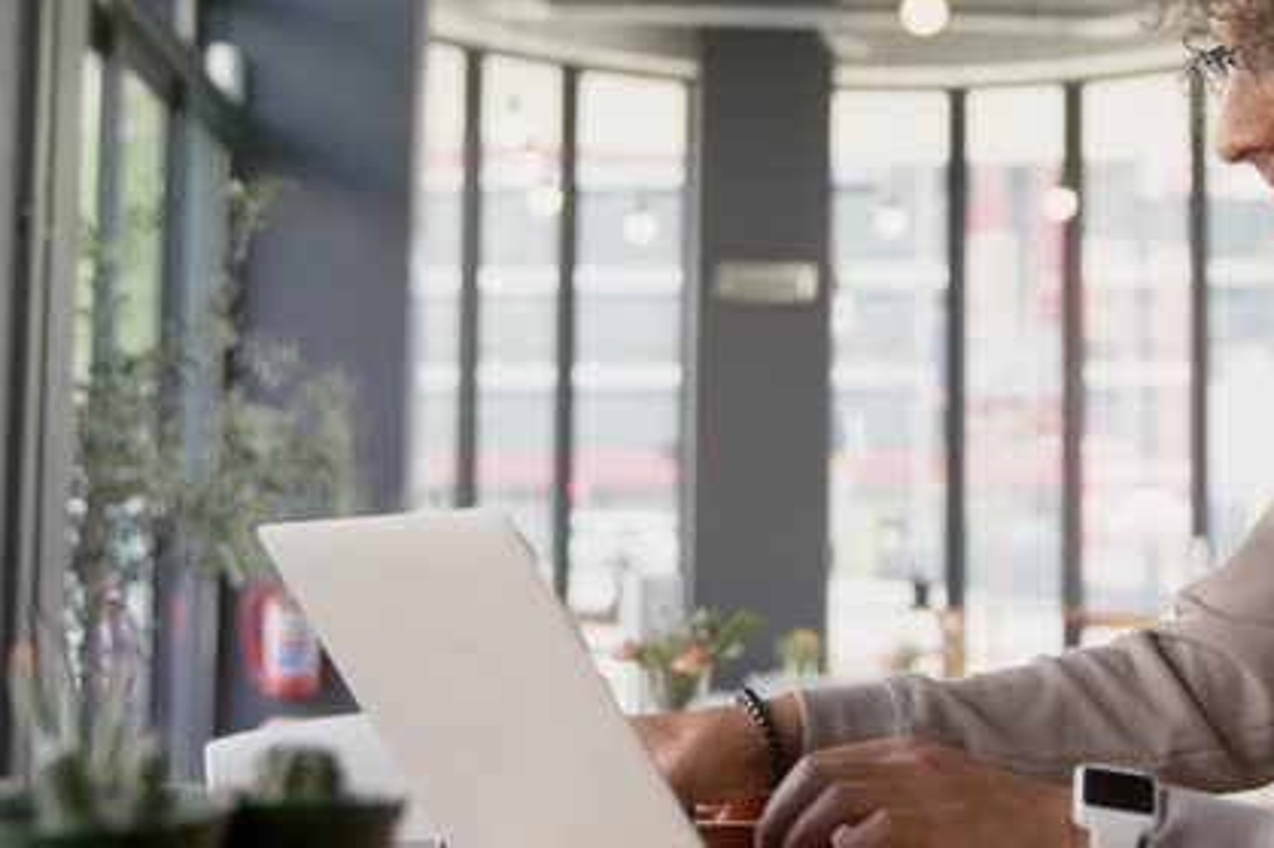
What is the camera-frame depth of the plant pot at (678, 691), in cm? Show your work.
Opposite edges: (647, 690), (709, 688)
Real size parallel to the image plane: about 14.1 cm
Size in the image = sqrt((709 - 647)^2 + (690 - 688)^2) = 62 px
Focal length: about 1920 px
Depth = focal length * real size / size in the image = 1920 * 14.1 / 62 = 436.6 cm
